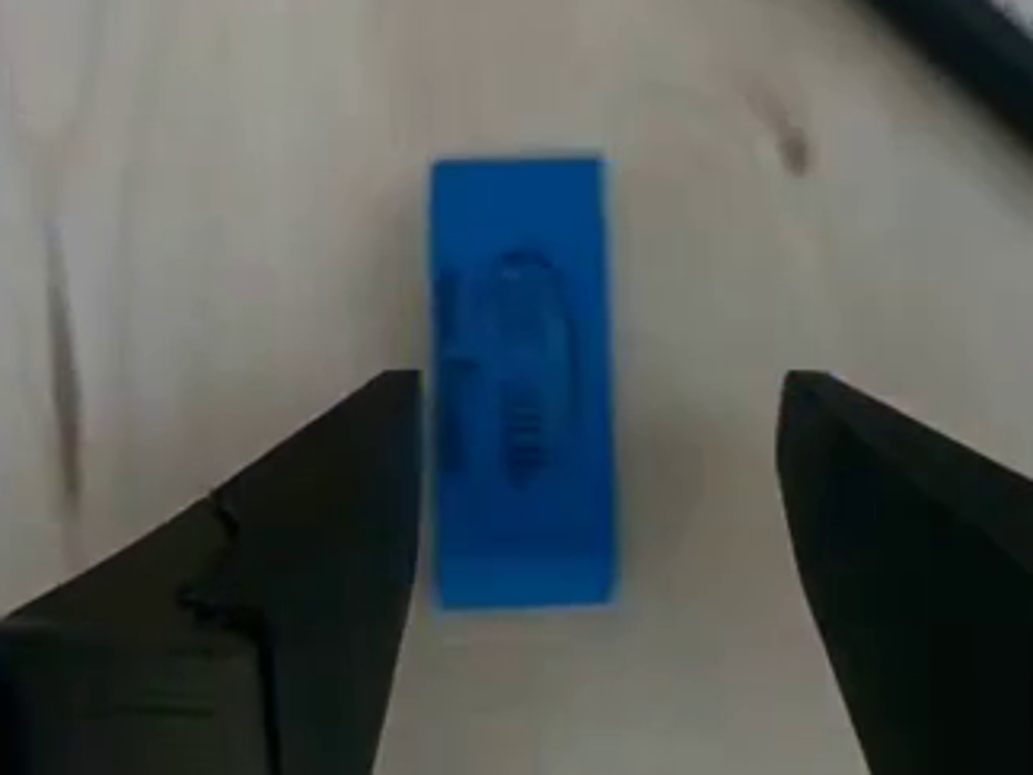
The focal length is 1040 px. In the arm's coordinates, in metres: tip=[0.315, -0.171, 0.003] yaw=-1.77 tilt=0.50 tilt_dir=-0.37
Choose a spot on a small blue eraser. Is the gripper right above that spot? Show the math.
Small blue eraser: at (521, 250)
Going straight down, the gripper lands at: (566, 418)
Error right in the image ≈ -0.005 m
Error up in the image ≈ 0.018 m
Image right, in the arm's axes = (cos(yaw), sin(yaw)) = (cos(-1.77), sin(-1.77)) = (-0.198, -0.980)
Image up, in the arm's axes = (-sin(yaw), cos(yaw)) = (0.980, -0.198)
Move = error right × image right + error up × image up = -0.005 × (-0.198, -0.980) + 0.018 × (0.980, -0.198) = (0.019, 0.001) m
Goal = tip + move = (0.315, -0.171) + (0.019, 0.001) = (0.334, -0.170) m
Distance to move = √(0.019² + 0.001²) = 0.019 m
Lined up (within 0.02 m)? 0.019 < 0.02, so yes
